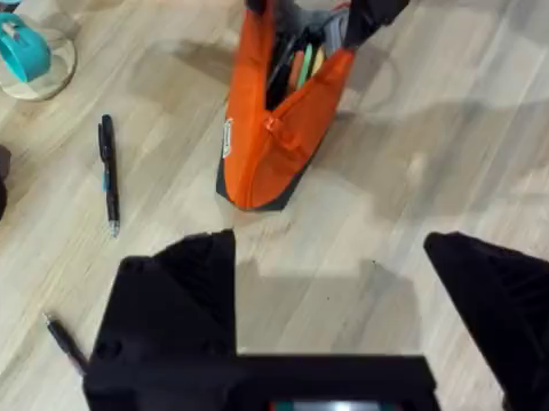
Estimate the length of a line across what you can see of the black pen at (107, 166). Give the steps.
Real size ≈ 14.0 cm
Opposite edges: (104, 115), (113, 236)
Size in pixels = √((113 − 104)² + (236 − 115)²) = 121 px
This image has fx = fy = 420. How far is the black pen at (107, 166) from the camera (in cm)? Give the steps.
Distance from the camera = focal length × real size / size in pixels = 420 × 14.0 / 121 = 48.6 cm
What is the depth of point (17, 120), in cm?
50.1
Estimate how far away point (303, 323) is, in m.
0.41
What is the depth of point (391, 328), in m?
0.40
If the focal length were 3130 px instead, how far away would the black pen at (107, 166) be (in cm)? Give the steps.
Distance from the camera = focal length × real size / size in pixels = 3130 × 14.0 / 121 = 362.1 cm
